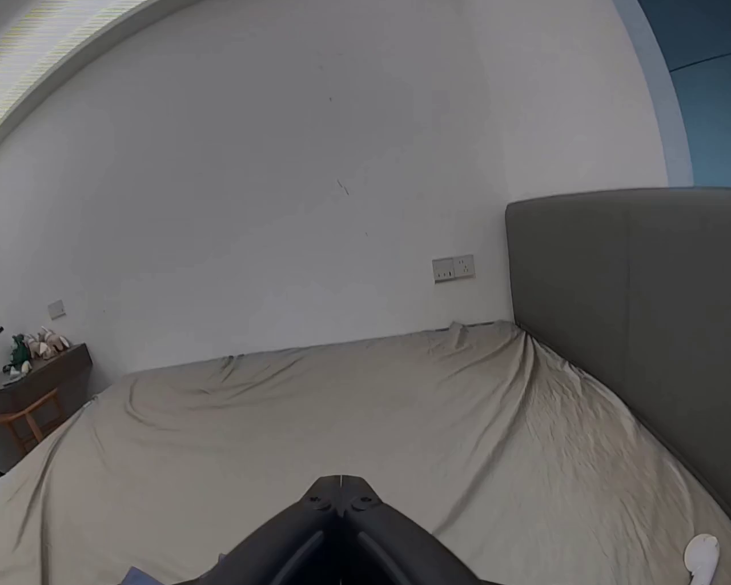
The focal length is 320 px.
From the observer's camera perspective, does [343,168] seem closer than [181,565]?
No

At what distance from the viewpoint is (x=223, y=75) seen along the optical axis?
1.190 metres

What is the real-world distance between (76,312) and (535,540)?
2.382m

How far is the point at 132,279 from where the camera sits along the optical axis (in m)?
1.415

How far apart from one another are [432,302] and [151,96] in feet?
5.532

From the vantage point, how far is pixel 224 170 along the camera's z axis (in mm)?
1279

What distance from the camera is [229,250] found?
1.347 metres

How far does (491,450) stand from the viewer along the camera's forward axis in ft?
1.905

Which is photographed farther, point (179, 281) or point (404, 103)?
point (179, 281)

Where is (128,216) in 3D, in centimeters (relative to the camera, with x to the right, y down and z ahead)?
(-118.1, -43.7, 134.9)

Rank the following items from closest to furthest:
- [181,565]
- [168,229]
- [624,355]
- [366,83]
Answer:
[181,565] < [624,355] < [366,83] < [168,229]

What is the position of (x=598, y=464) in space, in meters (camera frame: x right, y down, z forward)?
(0.457, 0.301, 0.458)

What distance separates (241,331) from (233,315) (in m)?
0.082

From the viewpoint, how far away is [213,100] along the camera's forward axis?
3.996ft

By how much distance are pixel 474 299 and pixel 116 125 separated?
197.9 cm

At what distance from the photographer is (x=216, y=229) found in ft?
4.372

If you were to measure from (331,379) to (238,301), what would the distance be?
0.629 metres

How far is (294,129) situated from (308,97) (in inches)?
6.04

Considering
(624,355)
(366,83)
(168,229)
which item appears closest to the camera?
(624,355)

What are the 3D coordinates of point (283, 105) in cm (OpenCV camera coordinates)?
(-32.1, -79.6, 120.9)

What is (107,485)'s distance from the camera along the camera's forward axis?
555mm

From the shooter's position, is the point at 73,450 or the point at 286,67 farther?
the point at 286,67

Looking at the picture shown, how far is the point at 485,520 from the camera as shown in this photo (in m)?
0.413
